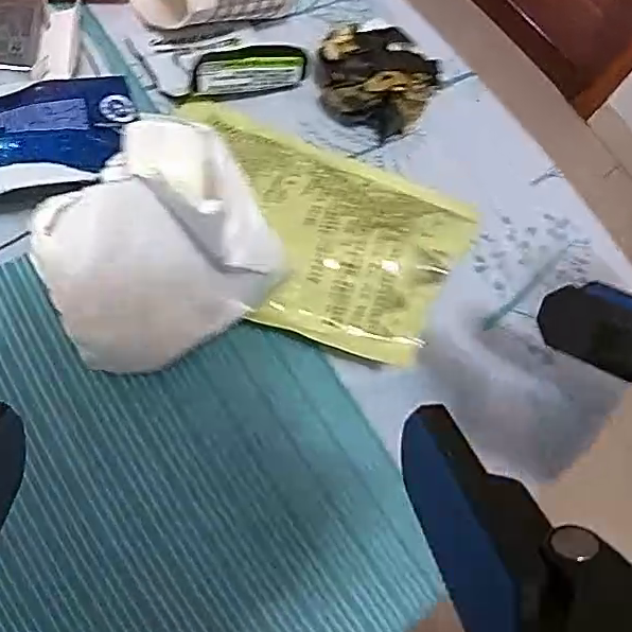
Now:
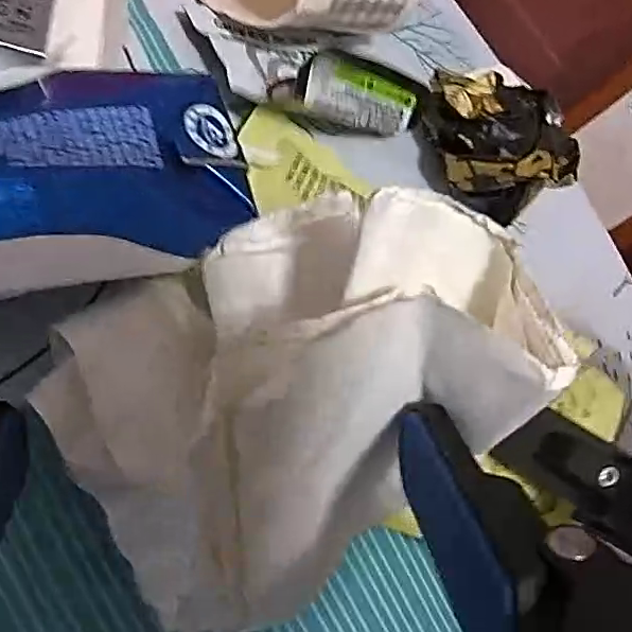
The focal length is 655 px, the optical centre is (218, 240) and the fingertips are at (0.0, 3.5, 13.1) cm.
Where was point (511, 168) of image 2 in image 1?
[362, 87]
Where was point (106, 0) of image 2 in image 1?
[71, 32]
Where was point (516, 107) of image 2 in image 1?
[368, 44]
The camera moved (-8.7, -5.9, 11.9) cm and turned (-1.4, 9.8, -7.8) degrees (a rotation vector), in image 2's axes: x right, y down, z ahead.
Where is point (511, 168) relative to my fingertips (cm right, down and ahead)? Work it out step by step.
Match in image 1: (362, 87)
Lens distortion: large, but it has little effect on this depth
Without the rotation = (362, 87) rotated by (1.4, -9.8, 7.8) degrees = (269, 87)
Parallax in x = 269 - 511 = -242 px
Pixels from centre = 269 - 218 = 51 px
Depth = (focal length * move right - pixels from centre * move ahead) / parallax = (655 * (-8.7) - 51 * 11.9) / (-242) = (-5698.5 - 606.9) / (-242) = -6305.4 / (-242) = 26.1 cm
Right of the camera ~ 12.6 cm
Down from the camera ~ -3.1 cm
From the fingertips = (right, down, depth) - fingertips = (12.6, -3.1, 26.1) - (0.0, 3.5, 13.1) = (12.6, -6.6, 13.0) cm
Would closing now pinch that exact spot? no
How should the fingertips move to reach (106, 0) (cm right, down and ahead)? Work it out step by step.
Match in image 1: (71, 32)
Lens distortion: large, but it has little effect on this depth
Without the rotation = (71, 32) rotated by (1.4, -9.8, 7.8) degrees = (-21, -24)
Parallax in x = -21 - 106 = -127 px
Pixels from centre = -21 - 218 = -239 px
Depth = (focal length * move right - pixels from centre * move ahead) / parallax = (655 * (-8.7) - (-239) * 11.9) / (-127) = (-5698.5 - (-2844.1)) / (-127) = -2854.4 / (-127) = 22.5 cm
Right of the camera ~ -4.1 cm
Down from the camera ~ -8.7 cm
From the fingertips = (right, down, depth) - fingertips = (-4.1, -8.7, 22.5) - (0.0, 3.5, 13.1) = (-4.1, -12.2, 9.4) cm
Would closing now pinch that exact spot? no
